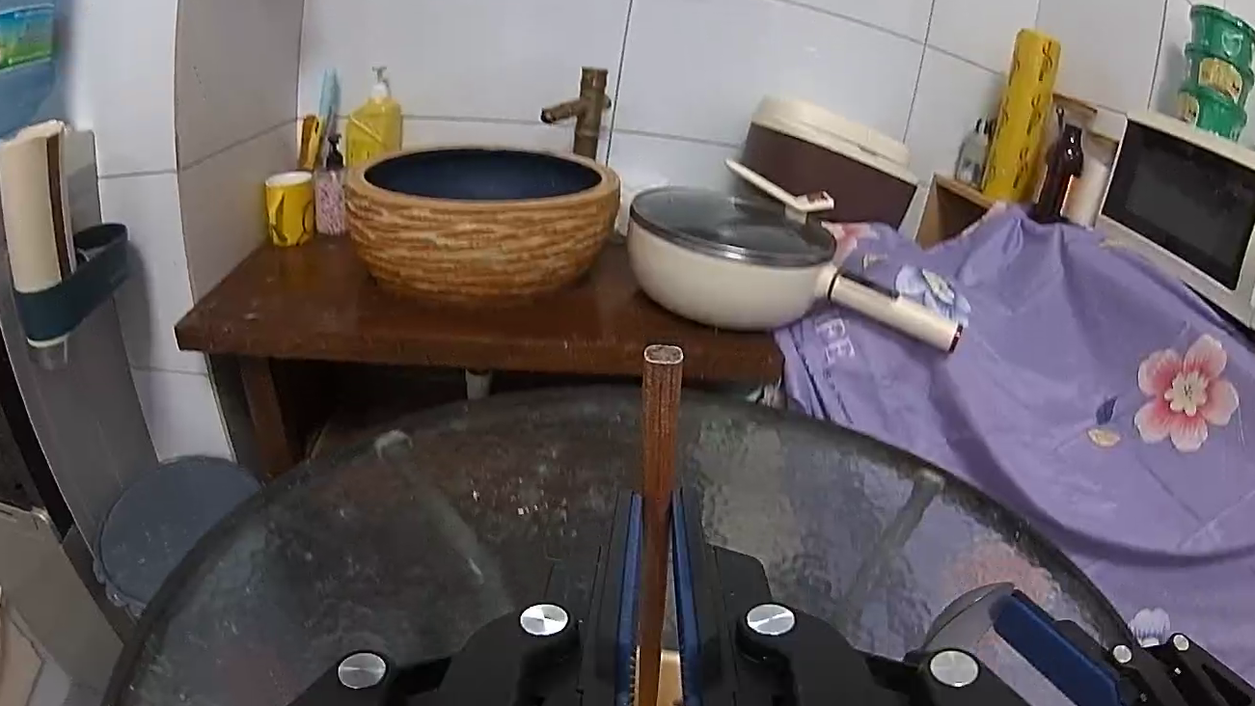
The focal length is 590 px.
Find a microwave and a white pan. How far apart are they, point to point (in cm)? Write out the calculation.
Microwave: pixel (1156, 210), depth ≈ 69.0 cm
White pan: pixel (727, 263), depth ≈ 68.6 cm
Gap across the image ≈ 73.7 cm
Depth gap = 69.0 - 68.6 = 0.4 cm
Distance = √(gap across the image² + depth gap²) = √(73.7² + 0.4²) = 73.7 cm
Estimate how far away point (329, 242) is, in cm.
84.8
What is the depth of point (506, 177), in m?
0.902
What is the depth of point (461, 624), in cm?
34.2
